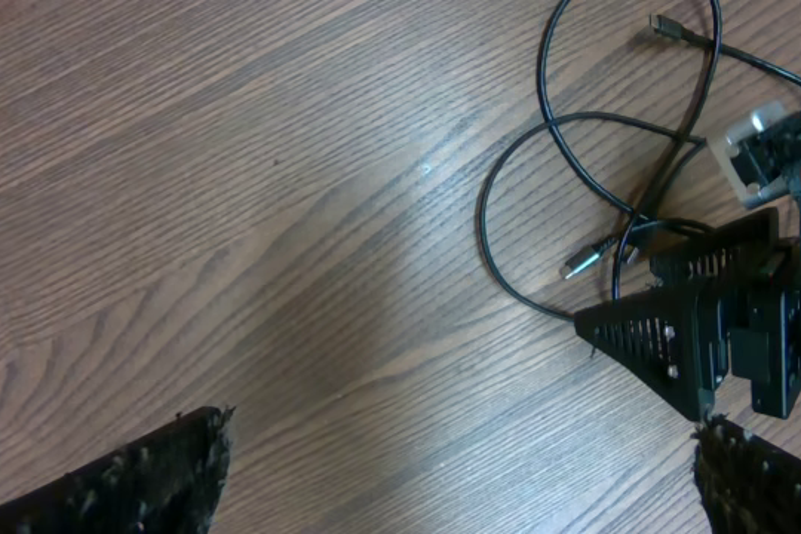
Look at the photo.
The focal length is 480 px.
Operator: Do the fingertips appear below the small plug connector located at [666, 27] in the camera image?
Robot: Yes.
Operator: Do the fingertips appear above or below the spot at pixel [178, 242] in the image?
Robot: In the image, the fingertips are below the spot at pixel [178, 242].
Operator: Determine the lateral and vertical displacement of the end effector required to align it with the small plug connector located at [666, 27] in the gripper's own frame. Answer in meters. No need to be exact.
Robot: The gripper should go 0.14 m right and 0.08 m up.
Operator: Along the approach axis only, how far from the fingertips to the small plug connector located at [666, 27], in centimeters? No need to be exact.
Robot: 30 cm.
